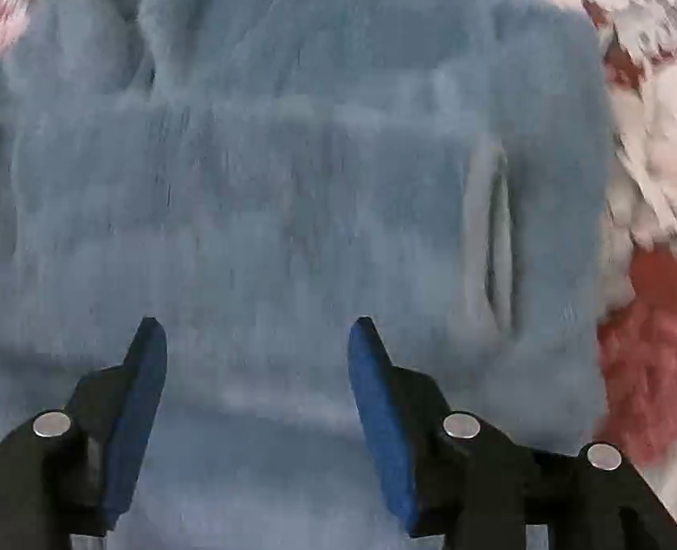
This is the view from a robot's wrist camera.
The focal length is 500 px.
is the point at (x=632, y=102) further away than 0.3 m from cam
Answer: no
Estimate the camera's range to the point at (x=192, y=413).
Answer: approx. 0.178 m
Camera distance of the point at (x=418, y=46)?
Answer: approx. 0.173 m
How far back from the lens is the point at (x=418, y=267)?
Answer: approx. 0.158 m
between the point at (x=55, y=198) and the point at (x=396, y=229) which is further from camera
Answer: the point at (x=55, y=198)
